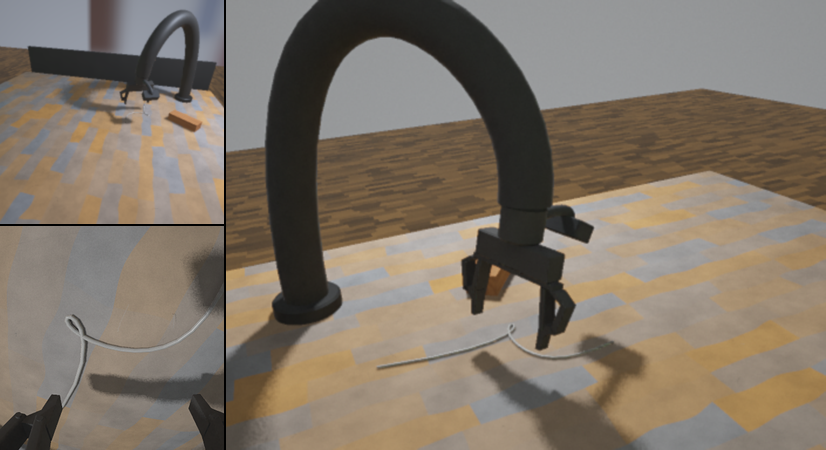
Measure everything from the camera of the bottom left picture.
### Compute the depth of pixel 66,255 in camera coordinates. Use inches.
around 4.0 inches

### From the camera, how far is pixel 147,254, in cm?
around 10.1 centimeters

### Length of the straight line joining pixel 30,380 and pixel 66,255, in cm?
around 13.2 centimeters

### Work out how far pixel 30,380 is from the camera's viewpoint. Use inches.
around 6.7 inches

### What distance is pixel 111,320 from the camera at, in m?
around 0.128 meters

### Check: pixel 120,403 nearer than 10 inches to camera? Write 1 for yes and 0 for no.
1

